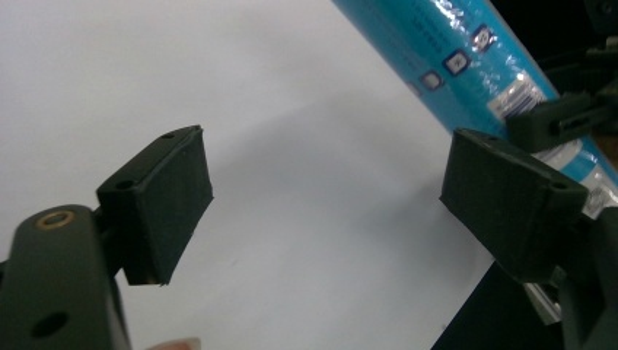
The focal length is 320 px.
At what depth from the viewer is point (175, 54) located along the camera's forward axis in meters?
0.269

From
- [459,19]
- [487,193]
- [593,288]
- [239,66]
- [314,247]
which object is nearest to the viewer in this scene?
[593,288]

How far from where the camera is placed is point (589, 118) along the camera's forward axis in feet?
0.531

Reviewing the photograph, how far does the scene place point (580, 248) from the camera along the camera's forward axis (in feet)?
0.212

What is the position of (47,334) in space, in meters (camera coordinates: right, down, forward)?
(-0.037, 0.022, 0.044)

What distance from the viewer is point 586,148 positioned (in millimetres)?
179

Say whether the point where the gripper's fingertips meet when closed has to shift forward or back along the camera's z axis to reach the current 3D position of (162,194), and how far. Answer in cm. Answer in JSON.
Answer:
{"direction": "back", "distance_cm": 3.5}

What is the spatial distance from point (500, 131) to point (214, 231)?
181 millimetres

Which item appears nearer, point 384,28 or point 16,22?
point 384,28

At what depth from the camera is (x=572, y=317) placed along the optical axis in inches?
2.42

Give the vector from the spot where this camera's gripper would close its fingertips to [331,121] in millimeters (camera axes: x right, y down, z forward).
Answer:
(17, -48, 203)

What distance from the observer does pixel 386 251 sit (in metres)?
0.262

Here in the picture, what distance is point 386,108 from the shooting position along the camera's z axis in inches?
14.16

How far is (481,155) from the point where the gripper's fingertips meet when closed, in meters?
0.048

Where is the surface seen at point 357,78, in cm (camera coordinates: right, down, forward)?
(5.6, -11.2, 36.4)

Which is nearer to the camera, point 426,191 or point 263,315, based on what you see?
point 263,315

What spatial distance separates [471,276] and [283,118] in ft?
0.735

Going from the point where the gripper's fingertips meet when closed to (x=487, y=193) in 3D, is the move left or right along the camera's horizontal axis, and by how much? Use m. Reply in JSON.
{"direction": "right", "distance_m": 0.042}

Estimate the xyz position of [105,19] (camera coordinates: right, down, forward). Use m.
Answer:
(-0.166, -0.127, 0.256)

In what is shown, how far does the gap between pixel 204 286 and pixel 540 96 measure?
0.711ft

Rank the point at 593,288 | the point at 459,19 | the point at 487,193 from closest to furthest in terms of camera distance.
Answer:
the point at 593,288, the point at 487,193, the point at 459,19

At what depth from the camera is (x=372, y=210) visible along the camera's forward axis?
27.6cm

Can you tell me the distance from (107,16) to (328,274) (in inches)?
10.75

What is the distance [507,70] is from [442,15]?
0.149ft

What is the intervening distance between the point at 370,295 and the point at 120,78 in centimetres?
24.8

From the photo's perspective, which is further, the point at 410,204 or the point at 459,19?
the point at 410,204

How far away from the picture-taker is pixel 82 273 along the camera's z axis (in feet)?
0.169
